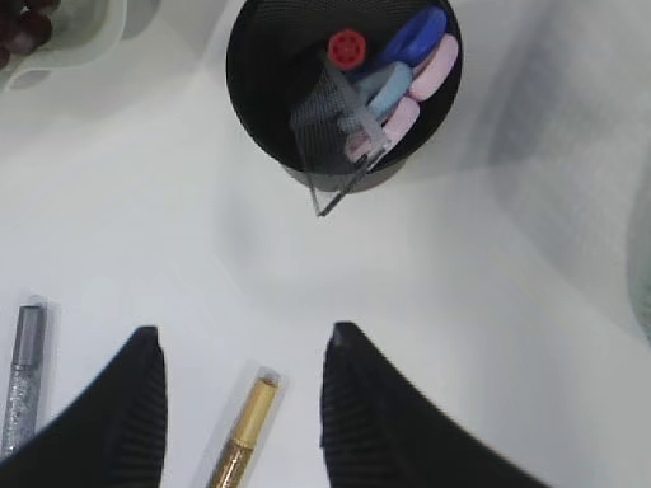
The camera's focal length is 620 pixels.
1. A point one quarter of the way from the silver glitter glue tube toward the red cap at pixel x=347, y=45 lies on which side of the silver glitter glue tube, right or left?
right
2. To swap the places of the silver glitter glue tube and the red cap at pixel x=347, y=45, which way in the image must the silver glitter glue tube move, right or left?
right
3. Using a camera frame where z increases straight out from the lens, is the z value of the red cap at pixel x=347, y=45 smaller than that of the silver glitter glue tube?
yes
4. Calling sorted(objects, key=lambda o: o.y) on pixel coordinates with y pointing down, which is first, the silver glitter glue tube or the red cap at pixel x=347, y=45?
the red cap
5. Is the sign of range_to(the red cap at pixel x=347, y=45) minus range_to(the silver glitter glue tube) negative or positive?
negative
